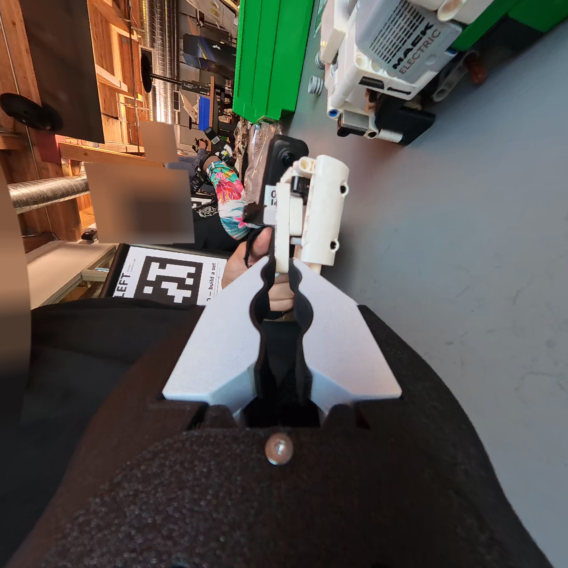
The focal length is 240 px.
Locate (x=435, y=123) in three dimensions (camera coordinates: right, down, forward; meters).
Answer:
(0.088, -0.094, 0.139)

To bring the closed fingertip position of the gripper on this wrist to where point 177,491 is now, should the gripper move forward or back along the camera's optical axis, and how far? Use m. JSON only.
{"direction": "back", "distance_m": 0.109}

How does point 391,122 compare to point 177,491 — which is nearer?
point 177,491

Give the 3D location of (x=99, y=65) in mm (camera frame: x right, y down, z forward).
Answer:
(-3322, -3940, 4292)

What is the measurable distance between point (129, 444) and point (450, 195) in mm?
167

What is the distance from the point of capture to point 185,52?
3.537ft

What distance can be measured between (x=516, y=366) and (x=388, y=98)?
139 millimetres

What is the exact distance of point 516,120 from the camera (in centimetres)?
10.1

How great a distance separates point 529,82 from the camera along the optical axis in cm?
9.7

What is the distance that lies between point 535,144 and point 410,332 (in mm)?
103

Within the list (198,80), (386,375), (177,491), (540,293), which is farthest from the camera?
(198,80)

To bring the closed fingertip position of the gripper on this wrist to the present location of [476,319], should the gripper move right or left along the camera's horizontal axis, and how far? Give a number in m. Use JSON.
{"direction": "right", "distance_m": 0.091}

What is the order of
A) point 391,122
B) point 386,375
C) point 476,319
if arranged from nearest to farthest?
point 386,375 < point 476,319 < point 391,122

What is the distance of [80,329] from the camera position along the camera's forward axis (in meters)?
0.333

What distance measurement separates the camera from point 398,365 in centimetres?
7.1

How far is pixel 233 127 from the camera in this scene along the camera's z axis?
245.2 centimetres

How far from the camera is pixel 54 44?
2.825 meters

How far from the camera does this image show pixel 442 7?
0.274 feet

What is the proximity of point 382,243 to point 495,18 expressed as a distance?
113 mm

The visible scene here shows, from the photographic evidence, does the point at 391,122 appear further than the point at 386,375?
Yes

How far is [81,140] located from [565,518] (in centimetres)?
523.2

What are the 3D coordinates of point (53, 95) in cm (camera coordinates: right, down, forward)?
(-281.6, -230.6, 291.4)

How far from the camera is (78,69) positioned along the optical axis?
3.016 metres

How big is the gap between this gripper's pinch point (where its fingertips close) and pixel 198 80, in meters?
6.234

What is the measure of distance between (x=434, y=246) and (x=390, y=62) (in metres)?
0.091

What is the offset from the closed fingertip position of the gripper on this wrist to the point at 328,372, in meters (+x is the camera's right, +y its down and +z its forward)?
(0.014, 0.041, -0.083)

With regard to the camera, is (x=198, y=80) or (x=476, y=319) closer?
(x=476, y=319)
